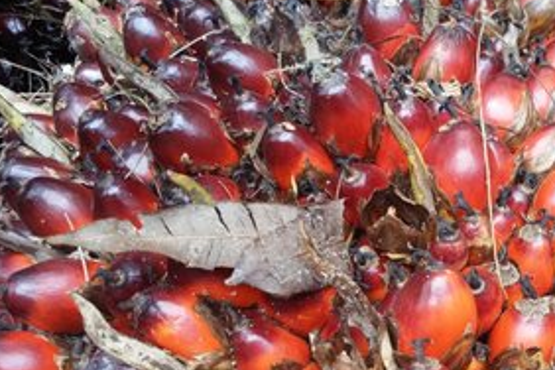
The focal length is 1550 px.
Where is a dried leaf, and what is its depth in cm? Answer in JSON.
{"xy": [229, 241], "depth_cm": 50.6}
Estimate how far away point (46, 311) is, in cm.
53.7
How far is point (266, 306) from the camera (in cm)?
52.1
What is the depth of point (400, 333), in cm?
50.1
